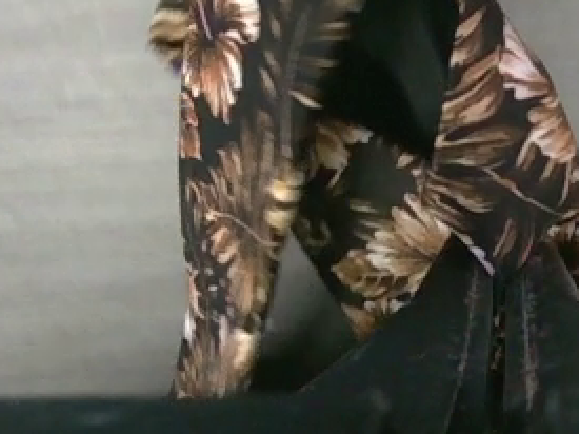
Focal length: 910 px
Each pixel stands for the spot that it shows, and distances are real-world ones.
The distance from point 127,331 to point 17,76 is 5.5cm.
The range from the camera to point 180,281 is 18.2cm.
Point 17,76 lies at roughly 16.2cm from the camera.
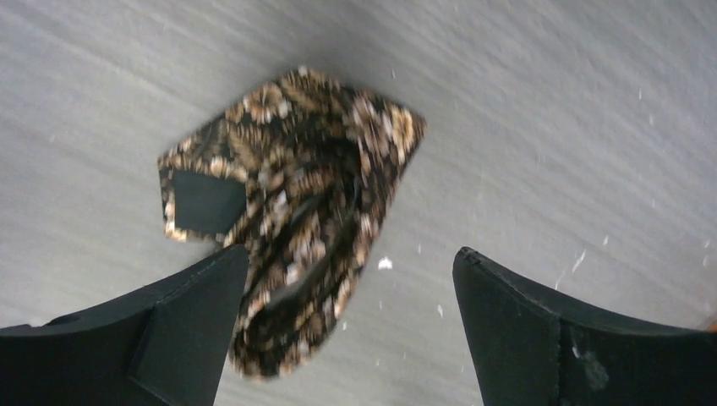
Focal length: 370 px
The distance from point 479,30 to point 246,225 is 18.0cm.
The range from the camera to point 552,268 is 28.3cm.
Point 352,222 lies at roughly 20.5cm from the camera.
